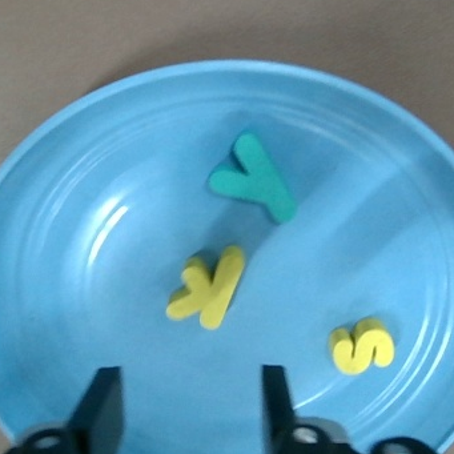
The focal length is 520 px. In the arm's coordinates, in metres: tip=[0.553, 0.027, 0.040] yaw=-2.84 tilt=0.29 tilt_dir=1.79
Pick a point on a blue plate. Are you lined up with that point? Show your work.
Blue plate: at (60, 233)
Spot straight below the gripper: (198, 327)
Gap right in the image ≈ -0.050 m
Gap up in the image ≈ 0.038 m
Image right, in the arm's axes = (cos(yaw), sin(yaw)) = (cos(-2.84), sin(-2.84)) = (-0.955, -0.297)
Image up, in the arm's axes = (-sin(yaw), cos(yaw)) = (0.297, -0.955)
Move = gap right × image right + gap up × image up = -0.050 × (-0.955, -0.297) + 0.038 × (0.297, -0.955) = (0.059, -0.021) m
Target = tip + move = (0.553, 0.027) + (0.059, -0.021) = (0.612, 0.006) m
Length of the move = √(0.059² + (-0.021)²) = 0.063 m
Lined up (within 0.02 m)? 0.063 ≥ 0.02, so no
